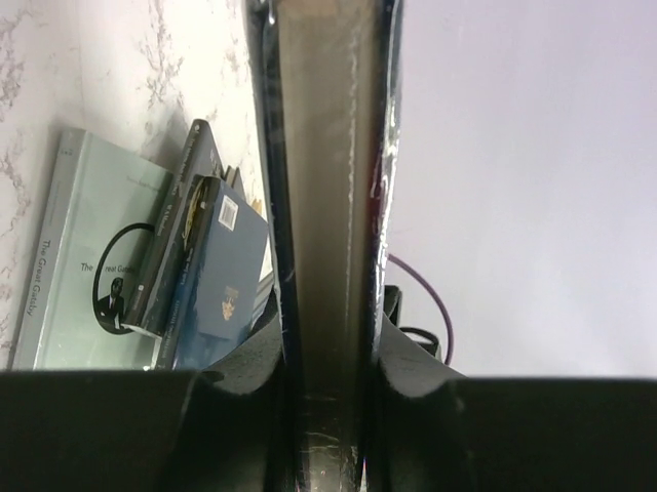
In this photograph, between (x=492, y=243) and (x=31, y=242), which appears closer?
(x=31, y=242)

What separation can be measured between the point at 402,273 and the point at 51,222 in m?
0.692

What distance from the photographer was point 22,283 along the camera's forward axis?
0.920 feet

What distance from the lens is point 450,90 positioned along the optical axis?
759 mm

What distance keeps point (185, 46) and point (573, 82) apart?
26.03 inches

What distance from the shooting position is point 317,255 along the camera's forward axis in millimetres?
70

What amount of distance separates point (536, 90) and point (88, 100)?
0.722 metres

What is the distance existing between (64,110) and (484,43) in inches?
27.42

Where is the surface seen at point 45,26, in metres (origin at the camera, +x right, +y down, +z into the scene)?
(-0.194, -0.149, 0.268)

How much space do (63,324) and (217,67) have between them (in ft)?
1.149

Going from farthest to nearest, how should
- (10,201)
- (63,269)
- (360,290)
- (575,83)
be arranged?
(575,83) > (63,269) > (10,201) > (360,290)

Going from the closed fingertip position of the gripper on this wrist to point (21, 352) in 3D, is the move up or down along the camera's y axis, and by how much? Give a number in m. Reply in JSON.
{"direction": "down", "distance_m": 0.055}

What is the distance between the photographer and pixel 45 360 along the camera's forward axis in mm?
287

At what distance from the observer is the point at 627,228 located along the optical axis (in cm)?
76.1

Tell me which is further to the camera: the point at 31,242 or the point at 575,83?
the point at 575,83

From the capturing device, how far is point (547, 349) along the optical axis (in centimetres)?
85.6

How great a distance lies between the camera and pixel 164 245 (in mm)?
365

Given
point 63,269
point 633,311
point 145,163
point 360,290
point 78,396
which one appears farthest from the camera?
point 633,311

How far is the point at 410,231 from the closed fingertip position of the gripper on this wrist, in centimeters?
71.9

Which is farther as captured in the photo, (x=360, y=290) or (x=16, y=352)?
(x=16, y=352)

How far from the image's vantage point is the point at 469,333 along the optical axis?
88.3cm

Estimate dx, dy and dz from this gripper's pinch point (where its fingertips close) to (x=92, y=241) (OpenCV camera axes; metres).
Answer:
(-0.187, -0.023, 0.162)

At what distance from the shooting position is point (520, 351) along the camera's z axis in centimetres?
87.0

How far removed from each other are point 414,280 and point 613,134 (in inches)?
18.10

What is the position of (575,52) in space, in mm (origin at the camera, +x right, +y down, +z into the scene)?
(426, -345, 702)

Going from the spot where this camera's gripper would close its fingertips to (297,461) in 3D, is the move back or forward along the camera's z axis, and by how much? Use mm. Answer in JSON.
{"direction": "back", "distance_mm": 52}

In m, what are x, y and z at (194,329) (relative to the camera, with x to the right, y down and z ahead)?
(-0.141, 0.083, 0.405)
